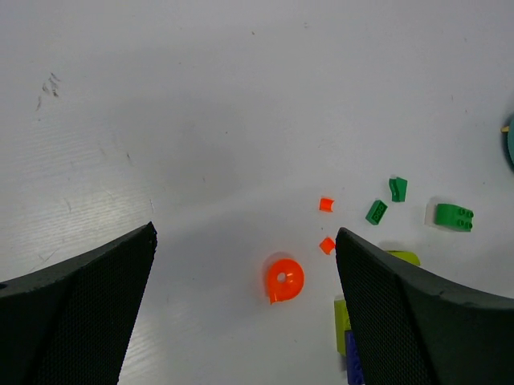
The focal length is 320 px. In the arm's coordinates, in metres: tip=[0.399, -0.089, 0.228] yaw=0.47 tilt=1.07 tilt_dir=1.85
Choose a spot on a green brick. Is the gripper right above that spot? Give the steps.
Green brick: pixel (379, 208)
Going straight down, the gripper lands at: (190, 237)
Error right in the picture ~ 0.254 m
Error up in the picture ~ 0.044 m
Picture right, in the arm's axes = (cos(yaw), sin(yaw)) = (cos(0.47), sin(0.47)) = (0.892, 0.453)
Picture up, in the arm's axes = (-sin(yaw), cos(yaw)) = (-0.453, 0.892)
Move = error right * picture right + error up * picture up = 0.254 * (0.892, 0.453) + 0.044 * (-0.453, 0.892) = (0.207, 0.154) m
New position = tip + move = (0.399, -0.089) + (0.207, 0.154) = (0.606, 0.065) m
Distance to move = sqrt(0.207**2 + 0.154**2) = 0.258 m
Lined up (within 0.02 m)? 0.258 >= 0.02, so no
